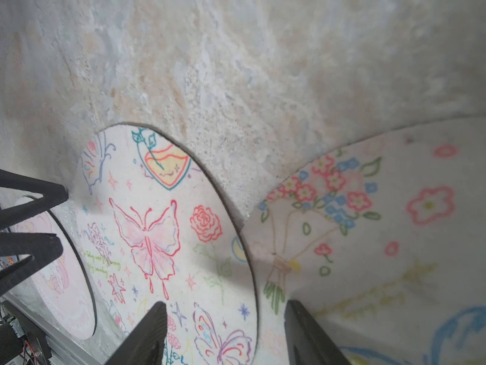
- Would a person carrying the butterfly coaster at pixel (157, 236) over to the flower coaster at pixel (385, 220) have to move it toward the right or the left side of the photo?
= right
- With respect to the camera, is the flower coaster at pixel (385, 220) moved farther or closer when it's brought to the butterfly coaster at pixel (157, 236)?
= farther
